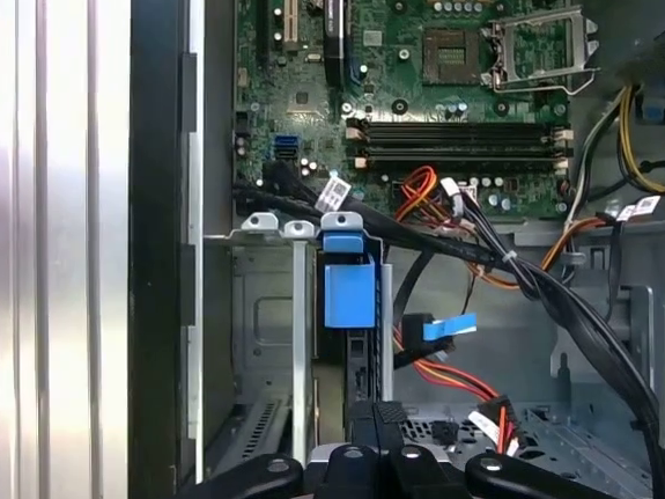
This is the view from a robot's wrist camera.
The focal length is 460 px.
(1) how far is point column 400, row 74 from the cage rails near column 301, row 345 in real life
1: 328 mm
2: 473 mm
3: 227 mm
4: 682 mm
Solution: 3: 227 mm
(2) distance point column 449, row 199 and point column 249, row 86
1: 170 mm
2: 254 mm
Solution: 1: 170 mm
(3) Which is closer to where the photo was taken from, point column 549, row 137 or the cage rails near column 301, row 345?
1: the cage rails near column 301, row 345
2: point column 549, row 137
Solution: 1: the cage rails near column 301, row 345
